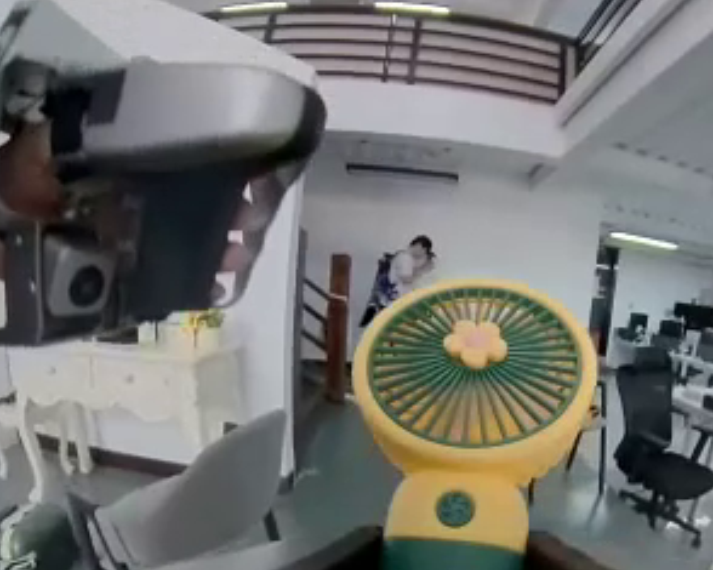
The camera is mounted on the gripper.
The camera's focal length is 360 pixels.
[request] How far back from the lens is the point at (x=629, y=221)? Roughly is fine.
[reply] I'd estimate 4.2 meters.
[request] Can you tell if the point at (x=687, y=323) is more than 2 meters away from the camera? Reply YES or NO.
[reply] YES
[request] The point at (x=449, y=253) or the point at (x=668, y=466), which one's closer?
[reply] I'd say the point at (x=668, y=466).
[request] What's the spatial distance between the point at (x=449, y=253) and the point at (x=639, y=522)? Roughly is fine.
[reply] It comes to 3.5 meters.
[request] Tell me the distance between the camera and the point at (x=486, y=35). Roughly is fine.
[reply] The point at (x=486, y=35) sits about 3.2 meters away.
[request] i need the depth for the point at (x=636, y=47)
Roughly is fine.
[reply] About 1.7 meters from the camera.
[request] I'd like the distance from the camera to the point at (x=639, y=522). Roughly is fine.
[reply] 1.3 meters, roughly.
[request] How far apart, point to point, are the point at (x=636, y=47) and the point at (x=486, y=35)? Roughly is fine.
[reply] About 1.9 meters apart.
